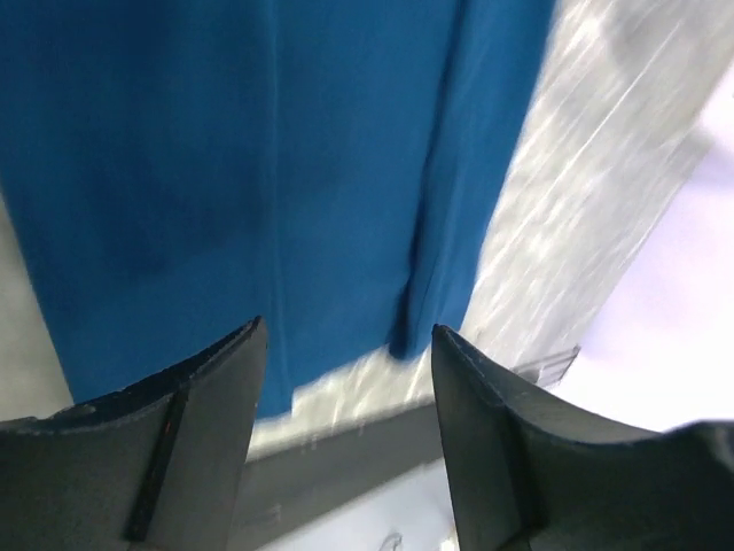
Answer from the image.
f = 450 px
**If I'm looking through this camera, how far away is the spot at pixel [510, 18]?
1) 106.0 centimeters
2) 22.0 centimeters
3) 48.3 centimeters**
2

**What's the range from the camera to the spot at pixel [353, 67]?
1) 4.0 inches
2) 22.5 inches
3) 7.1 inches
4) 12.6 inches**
3

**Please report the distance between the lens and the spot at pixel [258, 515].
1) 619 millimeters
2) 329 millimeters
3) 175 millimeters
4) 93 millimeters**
2

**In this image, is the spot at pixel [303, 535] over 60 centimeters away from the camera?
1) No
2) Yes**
1

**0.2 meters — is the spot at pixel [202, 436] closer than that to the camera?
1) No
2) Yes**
2

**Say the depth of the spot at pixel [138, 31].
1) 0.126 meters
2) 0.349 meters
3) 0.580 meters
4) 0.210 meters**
1

